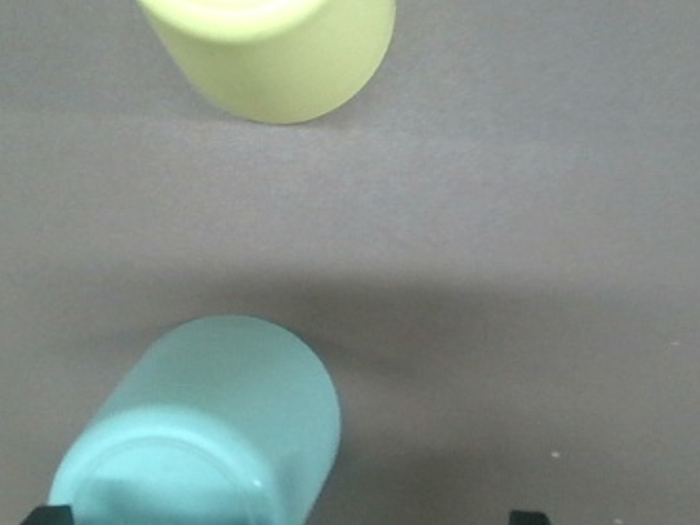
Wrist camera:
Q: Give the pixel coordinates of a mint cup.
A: (202, 499)
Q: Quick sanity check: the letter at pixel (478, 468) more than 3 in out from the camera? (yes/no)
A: I can't tell, because I don't see any letter.
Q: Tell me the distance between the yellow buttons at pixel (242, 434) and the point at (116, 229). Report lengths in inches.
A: I can't spot any yellow buttons.
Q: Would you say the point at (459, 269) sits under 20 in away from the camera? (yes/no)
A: Yes.
